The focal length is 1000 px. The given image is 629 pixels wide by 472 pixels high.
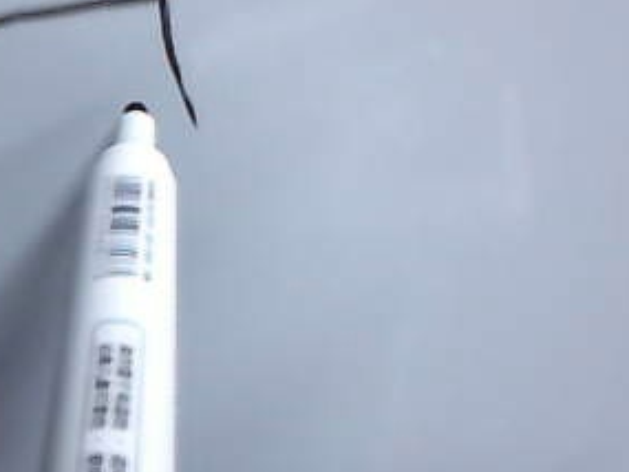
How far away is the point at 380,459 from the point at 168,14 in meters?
0.102

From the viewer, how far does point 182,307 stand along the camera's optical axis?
0.206 meters

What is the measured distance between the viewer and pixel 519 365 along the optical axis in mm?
199

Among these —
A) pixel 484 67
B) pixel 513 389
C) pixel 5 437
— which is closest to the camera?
pixel 484 67

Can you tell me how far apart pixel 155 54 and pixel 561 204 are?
0.253 ft

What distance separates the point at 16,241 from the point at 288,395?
0.066 metres

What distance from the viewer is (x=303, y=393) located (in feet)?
0.693

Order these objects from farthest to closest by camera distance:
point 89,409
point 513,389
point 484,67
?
point 513,389, point 484,67, point 89,409

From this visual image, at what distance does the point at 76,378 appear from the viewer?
0.374ft

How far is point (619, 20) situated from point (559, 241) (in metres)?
0.040

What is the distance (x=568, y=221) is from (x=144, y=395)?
0.097 metres

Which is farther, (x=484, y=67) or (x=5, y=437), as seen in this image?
(x=5, y=437)

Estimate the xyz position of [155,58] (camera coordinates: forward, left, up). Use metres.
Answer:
(0.182, 0.029, 0.033)

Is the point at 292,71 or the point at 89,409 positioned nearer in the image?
the point at 89,409

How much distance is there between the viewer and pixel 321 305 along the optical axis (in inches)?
7.89

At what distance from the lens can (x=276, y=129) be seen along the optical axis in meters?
0.184

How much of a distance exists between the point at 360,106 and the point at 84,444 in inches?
3.65

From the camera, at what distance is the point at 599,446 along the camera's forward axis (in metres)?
0.204

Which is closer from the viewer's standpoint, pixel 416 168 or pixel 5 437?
pixel 416 168

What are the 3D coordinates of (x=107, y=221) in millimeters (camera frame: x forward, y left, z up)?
(137, 29, 2)

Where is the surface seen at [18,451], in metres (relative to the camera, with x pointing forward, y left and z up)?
(0.233, 0.070, -0.051)

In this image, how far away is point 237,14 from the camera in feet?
0.576

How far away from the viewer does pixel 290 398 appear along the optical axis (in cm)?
21.2
